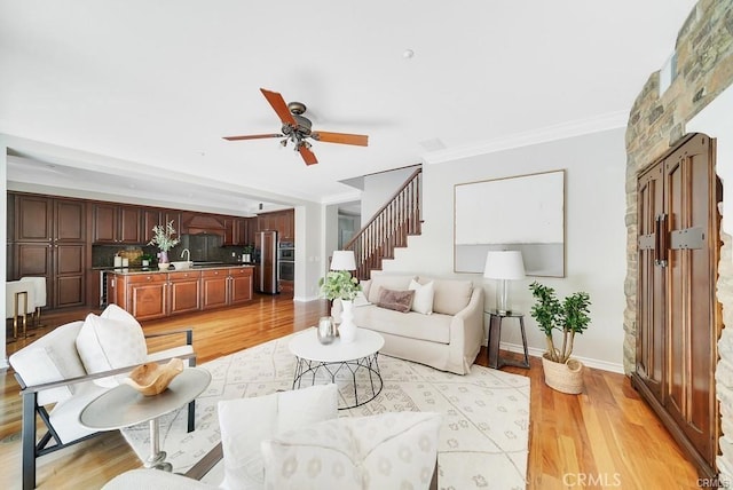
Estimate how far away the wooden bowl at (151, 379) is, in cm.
155.1
